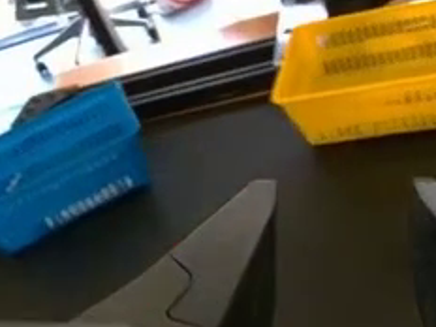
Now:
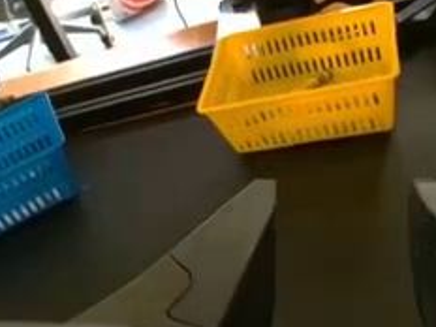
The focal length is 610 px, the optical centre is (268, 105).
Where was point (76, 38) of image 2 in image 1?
[124, 31]
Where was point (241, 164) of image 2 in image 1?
[313, 156]
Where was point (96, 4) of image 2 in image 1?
out of view
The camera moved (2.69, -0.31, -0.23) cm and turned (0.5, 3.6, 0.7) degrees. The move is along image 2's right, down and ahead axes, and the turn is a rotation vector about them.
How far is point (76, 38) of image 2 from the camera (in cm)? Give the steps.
Same point in image 1: (124, 31)
Lens distortion: small
With the camera's turn undone = (124, 31) rotated by (-0.5, -3.6, -0.7) degrees = (82, 37)
Disparity in x = 82 − 76 = 6 px, too small to triangulate
Depth by eye ≈ 272.4 cm
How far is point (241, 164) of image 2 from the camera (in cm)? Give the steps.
Same point in image 1: (313, 156)
Lens distortion: small
With the camera's turn undone = (313, 156) rotated by (-0.5, -3.6, -0.7) degrees = (275, 161)
Disparity in x = 275 − 241 = 34 px
Pixels from centre = 275 − 268 = 7 px
Depth = (focal length × move right − pixels from centre × move ahead) / disparity = (610 × 2.69 − 7 × (-0.23)) / 34 = (1640.9 − (-1.61)) / 34 = 1642.51 / 34 = 48.3 cm
